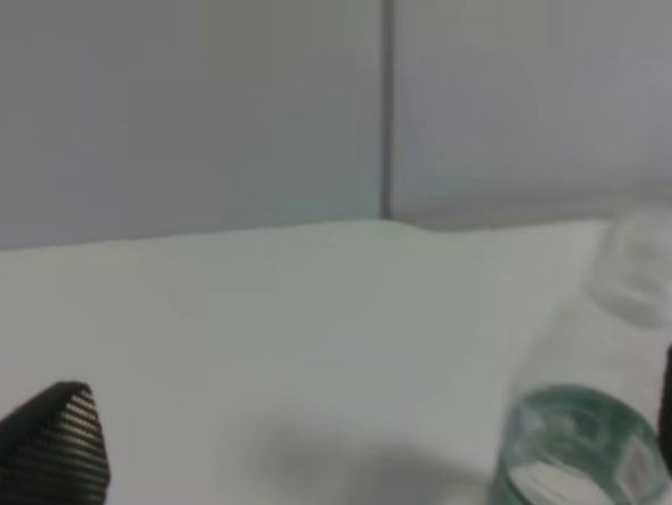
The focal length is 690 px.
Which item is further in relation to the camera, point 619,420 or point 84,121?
point 84,121

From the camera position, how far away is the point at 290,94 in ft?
1.39

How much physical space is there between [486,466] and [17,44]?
32.1 centimetres

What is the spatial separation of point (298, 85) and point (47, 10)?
14.3cm

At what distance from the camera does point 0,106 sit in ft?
1.30

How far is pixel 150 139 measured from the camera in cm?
42.4

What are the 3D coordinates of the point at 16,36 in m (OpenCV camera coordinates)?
(-0.171, -0.116, 0.374)

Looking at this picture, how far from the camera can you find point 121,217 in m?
0.45

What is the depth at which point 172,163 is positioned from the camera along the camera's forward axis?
436 millimetres

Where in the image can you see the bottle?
(584,429)

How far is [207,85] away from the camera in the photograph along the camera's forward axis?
16.17 inches

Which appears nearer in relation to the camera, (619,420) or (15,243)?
(619,420)

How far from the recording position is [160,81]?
0.40 m

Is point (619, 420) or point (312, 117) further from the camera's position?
point (312, 117)

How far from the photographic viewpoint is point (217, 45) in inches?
15.63

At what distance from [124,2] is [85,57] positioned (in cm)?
3.9

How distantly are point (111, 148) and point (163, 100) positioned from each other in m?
0.04

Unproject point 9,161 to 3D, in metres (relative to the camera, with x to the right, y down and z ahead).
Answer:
(-0.194, -0.054, 0.416)
